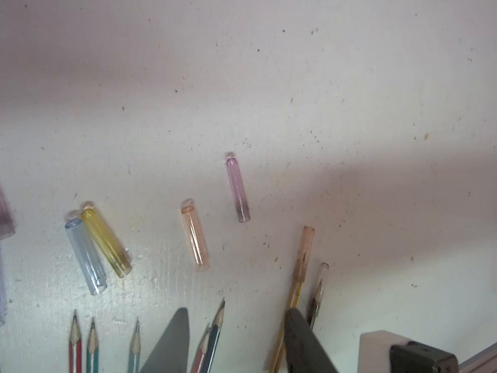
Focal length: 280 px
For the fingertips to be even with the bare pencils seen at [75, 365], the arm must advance 50mm.
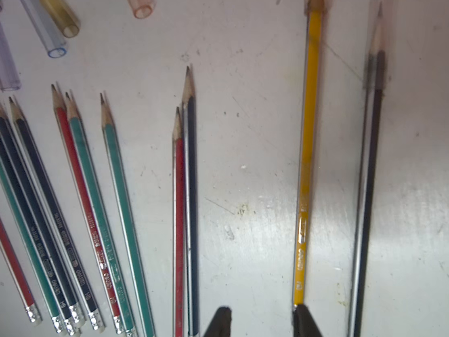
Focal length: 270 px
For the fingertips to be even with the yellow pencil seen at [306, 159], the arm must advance 70mm.
